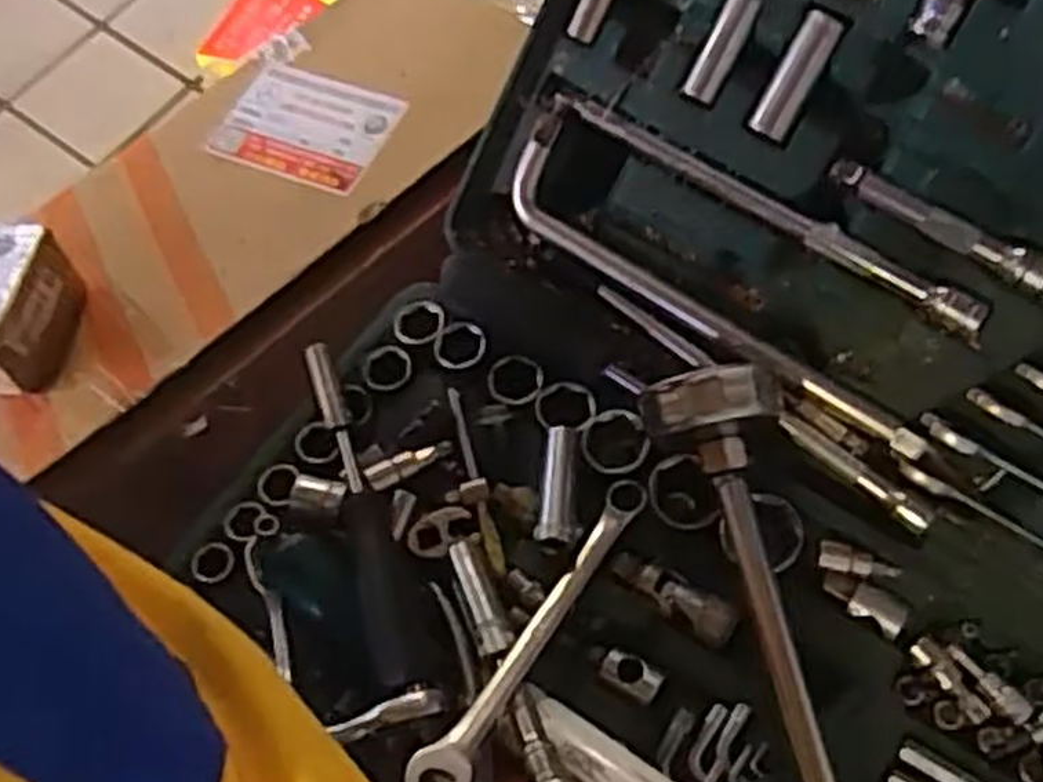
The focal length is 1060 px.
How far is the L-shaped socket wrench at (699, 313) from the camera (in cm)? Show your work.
Edge pixels: (558, 98), (906, 458)
True size across the view ≈ 26.2 cm
Size in pixels = √((906 − 558)² + (458 − 98)²) = 501 px
Distance from the camera = focal length × true size / size in pixels = 1060 × 26.2 / 501 = 55.4 cm
